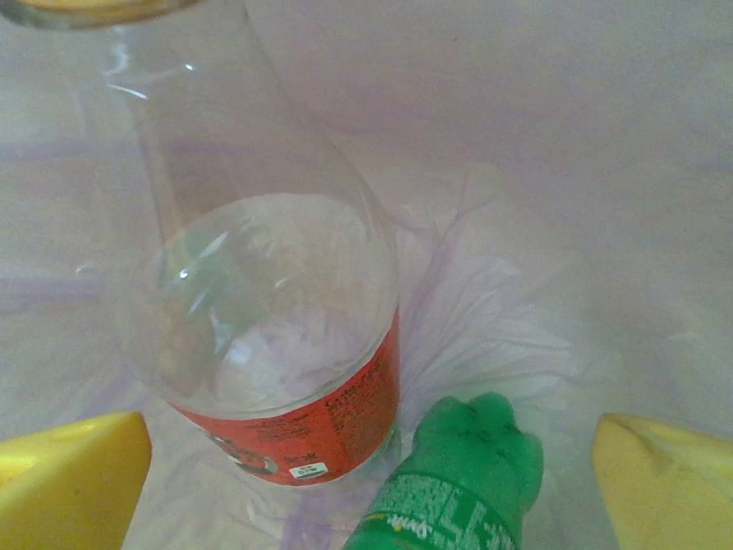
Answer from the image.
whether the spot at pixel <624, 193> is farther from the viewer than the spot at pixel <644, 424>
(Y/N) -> Y
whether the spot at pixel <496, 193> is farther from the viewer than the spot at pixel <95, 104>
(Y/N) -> N
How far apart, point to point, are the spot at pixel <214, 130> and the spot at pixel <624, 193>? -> approx. 23.5 cm
